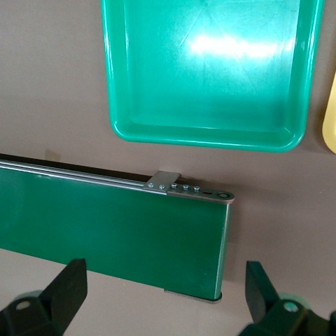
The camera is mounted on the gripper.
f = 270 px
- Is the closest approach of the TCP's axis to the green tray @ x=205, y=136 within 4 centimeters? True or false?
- False
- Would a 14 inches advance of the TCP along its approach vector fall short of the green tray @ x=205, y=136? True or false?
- False
